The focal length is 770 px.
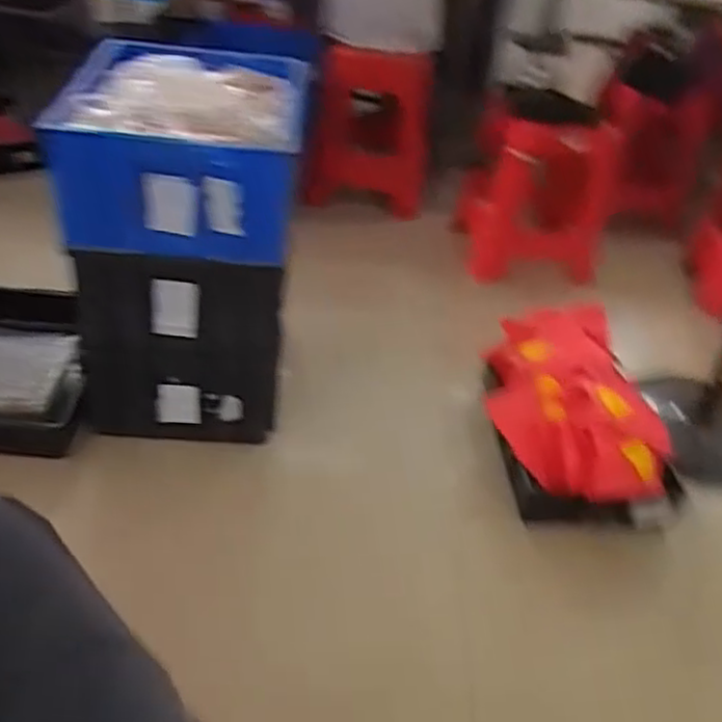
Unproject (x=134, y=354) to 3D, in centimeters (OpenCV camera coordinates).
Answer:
(-46.2, -1.3, 157.3)

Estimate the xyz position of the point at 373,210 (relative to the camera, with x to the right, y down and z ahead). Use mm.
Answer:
(41, -497, 2548)

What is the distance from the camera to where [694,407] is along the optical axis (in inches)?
82.53

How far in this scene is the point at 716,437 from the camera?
1931 mm

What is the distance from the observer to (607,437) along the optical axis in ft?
5.087

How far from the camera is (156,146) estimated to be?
1298mm

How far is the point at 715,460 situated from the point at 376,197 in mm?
1288

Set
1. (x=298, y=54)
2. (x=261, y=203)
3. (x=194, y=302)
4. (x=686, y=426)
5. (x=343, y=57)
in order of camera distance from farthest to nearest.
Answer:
(x=343, y=57) → (x=686, y=426) → (x=298, y=54) → (x=194, y=302) → (x=261, y=203)

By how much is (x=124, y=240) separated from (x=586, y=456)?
1.008m

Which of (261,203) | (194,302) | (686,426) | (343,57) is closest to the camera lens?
(261,203)

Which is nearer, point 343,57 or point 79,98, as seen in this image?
point 79,98

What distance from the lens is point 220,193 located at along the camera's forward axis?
52.89 inches

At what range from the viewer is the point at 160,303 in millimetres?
1494

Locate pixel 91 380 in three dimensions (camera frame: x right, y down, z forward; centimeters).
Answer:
(-57.8, 4.2, 165.7)

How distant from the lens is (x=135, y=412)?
65.52 inches

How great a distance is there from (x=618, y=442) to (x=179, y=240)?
93.6 cm

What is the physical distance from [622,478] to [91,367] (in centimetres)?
111.9

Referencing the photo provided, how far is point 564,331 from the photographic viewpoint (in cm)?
181.0

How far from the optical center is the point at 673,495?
1629 millimetres

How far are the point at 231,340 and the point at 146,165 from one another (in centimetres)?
37.4

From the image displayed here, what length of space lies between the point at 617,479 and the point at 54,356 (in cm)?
123.7

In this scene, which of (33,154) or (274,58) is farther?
(33,154)

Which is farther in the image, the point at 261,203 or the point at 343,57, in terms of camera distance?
the point at 343,57
